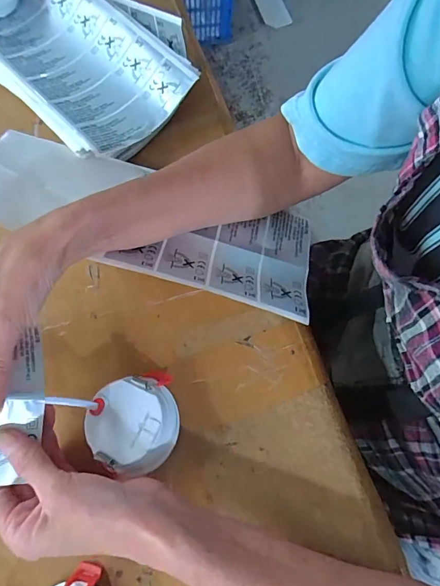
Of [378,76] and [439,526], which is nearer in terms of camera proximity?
[378,76]

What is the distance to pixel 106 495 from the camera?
21.8 centimetres

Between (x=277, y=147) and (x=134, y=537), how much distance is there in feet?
0.98

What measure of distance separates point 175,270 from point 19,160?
171 mm

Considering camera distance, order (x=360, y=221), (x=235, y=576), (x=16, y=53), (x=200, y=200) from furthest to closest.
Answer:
(x=360, y=221) → (x=16, y=53) → (x=200, y=200) → (x=235, y=576)

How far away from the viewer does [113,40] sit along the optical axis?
15.61 inches

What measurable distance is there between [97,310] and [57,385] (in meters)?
0.07

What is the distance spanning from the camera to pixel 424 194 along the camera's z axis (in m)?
0.26

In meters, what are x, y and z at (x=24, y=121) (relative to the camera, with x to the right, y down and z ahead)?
(-0.213, -0.185, 0.409)

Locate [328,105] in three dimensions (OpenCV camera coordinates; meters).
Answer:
(0.075, -0.134, 0.296)

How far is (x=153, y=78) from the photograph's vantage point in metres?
0.38

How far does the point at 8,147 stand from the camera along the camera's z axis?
33.0 centimetres

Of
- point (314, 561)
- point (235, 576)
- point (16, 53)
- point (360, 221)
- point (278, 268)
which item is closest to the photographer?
point (235, 576)

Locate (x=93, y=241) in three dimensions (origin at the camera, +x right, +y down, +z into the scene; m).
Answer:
(-0.090, -0.036, 0.268)

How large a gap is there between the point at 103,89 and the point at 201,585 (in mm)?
420

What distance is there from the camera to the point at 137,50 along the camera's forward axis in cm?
38.9

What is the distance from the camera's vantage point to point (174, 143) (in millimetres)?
397

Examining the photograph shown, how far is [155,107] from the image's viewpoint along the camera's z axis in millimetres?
379

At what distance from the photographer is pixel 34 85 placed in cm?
37.9

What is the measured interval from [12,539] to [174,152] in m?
0.34

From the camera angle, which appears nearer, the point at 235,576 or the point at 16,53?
the point at 235,576

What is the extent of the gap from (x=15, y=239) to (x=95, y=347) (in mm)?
120

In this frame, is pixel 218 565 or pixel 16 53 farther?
pixel 16 53
